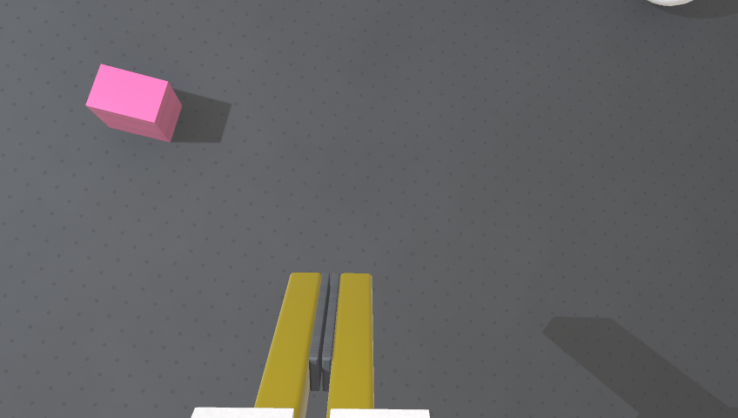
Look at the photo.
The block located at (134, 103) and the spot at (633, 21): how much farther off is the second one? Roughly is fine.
10 centimetres more distance.
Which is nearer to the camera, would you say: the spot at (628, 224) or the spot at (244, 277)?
The spot at (244, 277) is nearer the lens.
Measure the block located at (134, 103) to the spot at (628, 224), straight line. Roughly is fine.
About 30 centimetres.
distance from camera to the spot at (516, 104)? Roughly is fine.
31 centimetres or so.
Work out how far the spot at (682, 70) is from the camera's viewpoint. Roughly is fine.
The camera is 34 centimetres from the spot at (682, 70).
